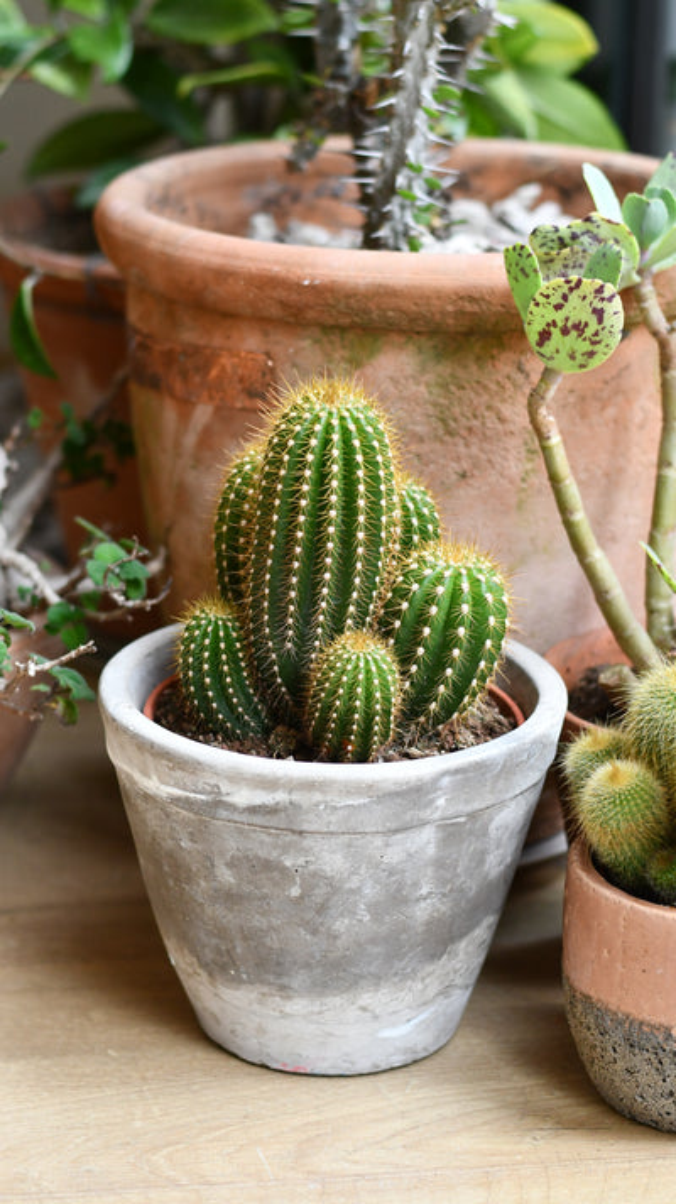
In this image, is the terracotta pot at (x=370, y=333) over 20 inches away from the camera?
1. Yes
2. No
1
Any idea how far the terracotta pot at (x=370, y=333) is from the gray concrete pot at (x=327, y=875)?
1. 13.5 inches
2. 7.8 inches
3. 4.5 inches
2
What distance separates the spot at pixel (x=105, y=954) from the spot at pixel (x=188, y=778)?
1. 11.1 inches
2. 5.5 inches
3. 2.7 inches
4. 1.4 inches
2
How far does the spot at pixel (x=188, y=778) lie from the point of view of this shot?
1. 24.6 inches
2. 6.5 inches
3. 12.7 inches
1
